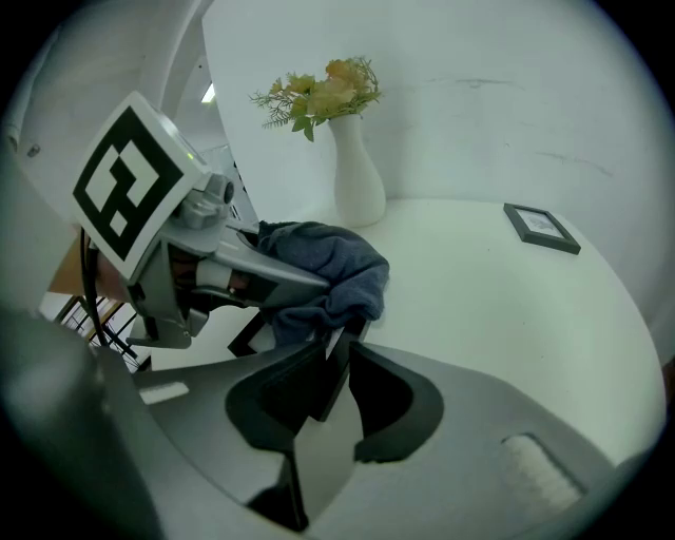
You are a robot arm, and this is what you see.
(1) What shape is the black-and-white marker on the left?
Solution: It is roughly square.
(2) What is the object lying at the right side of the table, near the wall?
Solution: It is a small picture frame with a dark border.
(3) Which one is farther, camera-wise: the spot at pixel (418,191) or the cloth seen at (325,272)?
Solution: The spot at pixel (418,191).
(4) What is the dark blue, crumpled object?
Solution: A piece of cloth
